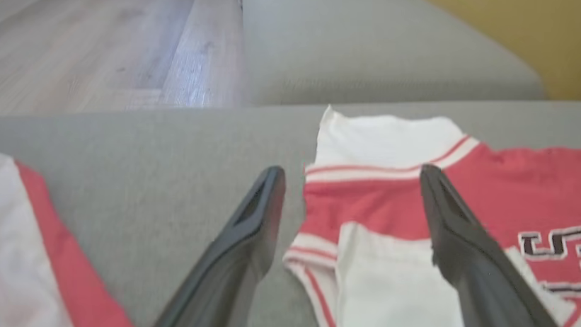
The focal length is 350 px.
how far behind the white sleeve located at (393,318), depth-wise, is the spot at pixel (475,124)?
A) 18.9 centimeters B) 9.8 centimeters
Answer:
A) 18.9 centimeters
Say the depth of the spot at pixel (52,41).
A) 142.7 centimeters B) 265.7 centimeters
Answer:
A) 142.7 centimeters
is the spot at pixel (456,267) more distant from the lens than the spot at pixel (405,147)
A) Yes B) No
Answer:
B) No
